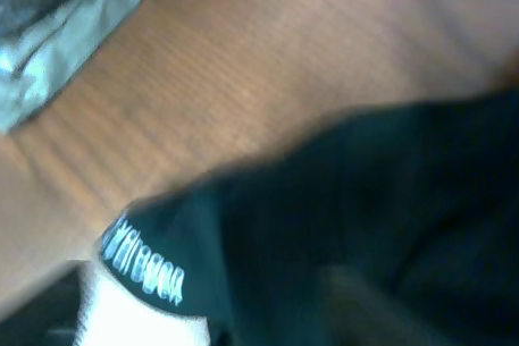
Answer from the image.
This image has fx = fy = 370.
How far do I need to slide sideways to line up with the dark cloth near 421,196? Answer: 0.114 m to the right
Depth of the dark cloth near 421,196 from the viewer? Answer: 0.196 m
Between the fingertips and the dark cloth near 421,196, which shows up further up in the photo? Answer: the dark cloth near 421,196
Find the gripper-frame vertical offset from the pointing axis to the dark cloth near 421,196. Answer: 0.030 m down
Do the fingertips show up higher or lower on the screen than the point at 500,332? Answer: higher
